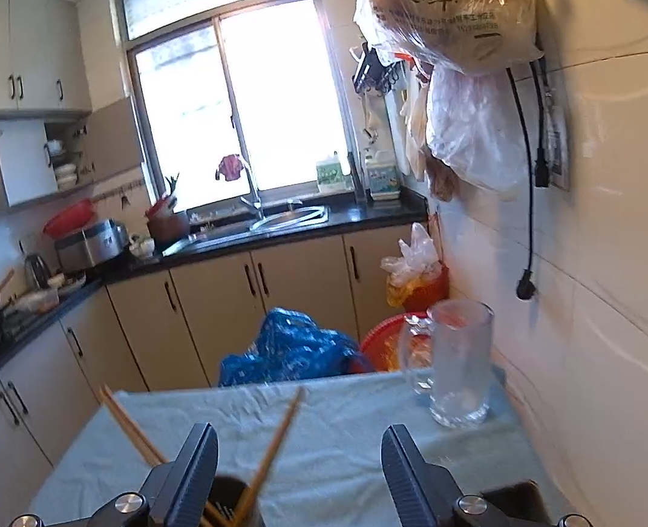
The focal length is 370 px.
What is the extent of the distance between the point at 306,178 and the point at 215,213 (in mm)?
544

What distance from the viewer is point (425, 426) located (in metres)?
0.448

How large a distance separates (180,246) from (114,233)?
348 millimetres

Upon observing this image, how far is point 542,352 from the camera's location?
574mm

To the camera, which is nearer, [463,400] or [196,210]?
[463,400]

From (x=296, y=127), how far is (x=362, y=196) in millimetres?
541

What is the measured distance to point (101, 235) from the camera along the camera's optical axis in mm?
1501

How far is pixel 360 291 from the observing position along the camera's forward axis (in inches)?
58.85

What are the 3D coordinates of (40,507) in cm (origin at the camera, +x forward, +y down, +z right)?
(33.5, 33.7, -41.9)

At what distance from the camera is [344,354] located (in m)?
0.820

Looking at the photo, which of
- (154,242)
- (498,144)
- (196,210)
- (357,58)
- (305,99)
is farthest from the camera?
(196,210)

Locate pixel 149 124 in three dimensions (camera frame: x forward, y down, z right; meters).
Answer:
(1.925, -0.865, -0.997)

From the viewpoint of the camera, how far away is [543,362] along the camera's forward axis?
571 mm

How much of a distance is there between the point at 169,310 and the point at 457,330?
1422 mm

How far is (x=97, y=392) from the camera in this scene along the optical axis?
1.288 metres

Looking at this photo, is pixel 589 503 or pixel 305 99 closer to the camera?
pixel 589 503

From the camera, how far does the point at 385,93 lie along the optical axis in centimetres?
155.7

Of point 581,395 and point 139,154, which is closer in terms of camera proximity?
point 581,395

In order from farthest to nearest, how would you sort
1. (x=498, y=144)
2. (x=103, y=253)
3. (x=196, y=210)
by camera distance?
(x=196, y=210)
(x=103, y=253)
(x=498, y=144)

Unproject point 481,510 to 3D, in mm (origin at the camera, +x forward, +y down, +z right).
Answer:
(65, 54, 38)

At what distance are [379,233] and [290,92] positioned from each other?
1017mm

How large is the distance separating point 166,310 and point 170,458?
1.201 meters

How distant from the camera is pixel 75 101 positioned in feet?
5.291
